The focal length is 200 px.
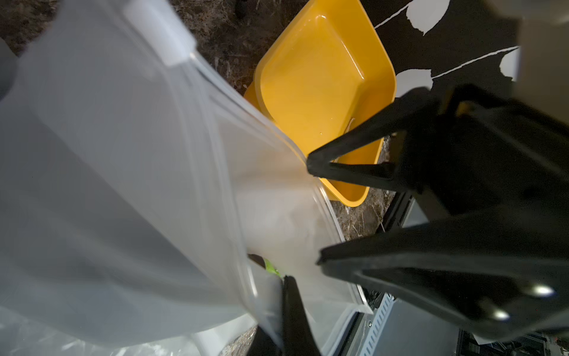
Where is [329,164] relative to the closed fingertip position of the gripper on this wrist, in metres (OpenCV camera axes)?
(0.031, -0.055, 0.030)

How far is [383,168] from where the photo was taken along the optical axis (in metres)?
0.13

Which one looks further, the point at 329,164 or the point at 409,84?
the point at 409,84

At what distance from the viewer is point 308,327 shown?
66 millimetres

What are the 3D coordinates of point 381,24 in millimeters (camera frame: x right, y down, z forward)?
(264, -357, 511)

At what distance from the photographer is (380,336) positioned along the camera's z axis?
1.372 ft

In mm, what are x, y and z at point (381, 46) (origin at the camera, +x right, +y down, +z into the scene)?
(221, -255, 431)

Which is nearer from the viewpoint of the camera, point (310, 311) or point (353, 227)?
point (310, 311)

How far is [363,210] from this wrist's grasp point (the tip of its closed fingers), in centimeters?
39.3

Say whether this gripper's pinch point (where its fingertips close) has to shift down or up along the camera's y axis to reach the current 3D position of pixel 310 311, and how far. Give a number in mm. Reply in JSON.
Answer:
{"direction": "down", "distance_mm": 96}

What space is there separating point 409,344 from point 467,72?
615mm

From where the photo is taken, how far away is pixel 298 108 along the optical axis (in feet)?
1.17

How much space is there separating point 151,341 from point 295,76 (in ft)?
1.28

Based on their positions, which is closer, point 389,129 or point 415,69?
point 389,129

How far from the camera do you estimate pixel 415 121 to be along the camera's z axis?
0.349 feet

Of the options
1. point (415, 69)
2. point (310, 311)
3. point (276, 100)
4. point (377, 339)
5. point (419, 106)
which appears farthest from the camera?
point (415, 69)

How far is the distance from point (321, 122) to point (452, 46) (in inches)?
14.30

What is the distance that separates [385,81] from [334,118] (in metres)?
0.17

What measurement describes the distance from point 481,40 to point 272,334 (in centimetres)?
63.7

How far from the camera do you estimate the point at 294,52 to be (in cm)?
36.7

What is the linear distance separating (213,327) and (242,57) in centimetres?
33.8

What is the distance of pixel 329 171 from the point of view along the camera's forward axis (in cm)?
12.7

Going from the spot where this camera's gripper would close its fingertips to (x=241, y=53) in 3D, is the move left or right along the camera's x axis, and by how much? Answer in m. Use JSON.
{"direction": "left", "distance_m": 0.059}

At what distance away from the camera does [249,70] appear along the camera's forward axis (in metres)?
0.31

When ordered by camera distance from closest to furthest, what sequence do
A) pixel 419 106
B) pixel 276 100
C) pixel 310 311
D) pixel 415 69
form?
pixel 419 106 → pixel 310 311 → pixel 276 100 → pixel 415 69

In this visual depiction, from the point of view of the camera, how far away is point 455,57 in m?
0.46

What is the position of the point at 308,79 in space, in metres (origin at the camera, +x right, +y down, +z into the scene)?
(0.056, -0.167, 0.381)
